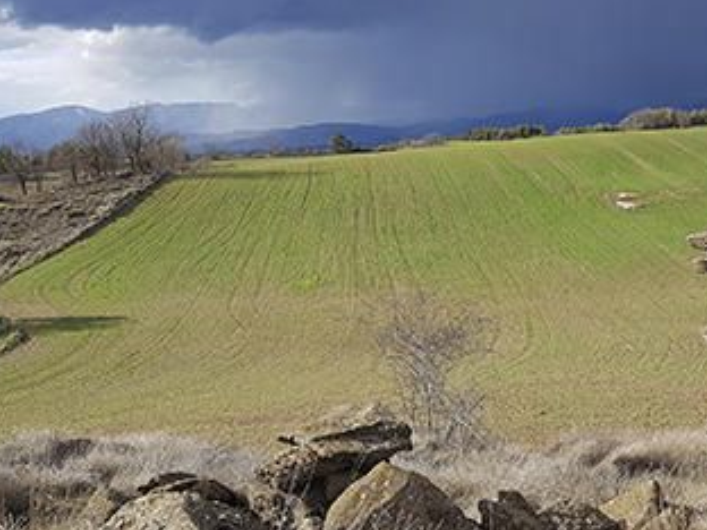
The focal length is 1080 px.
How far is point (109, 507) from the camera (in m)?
7.299
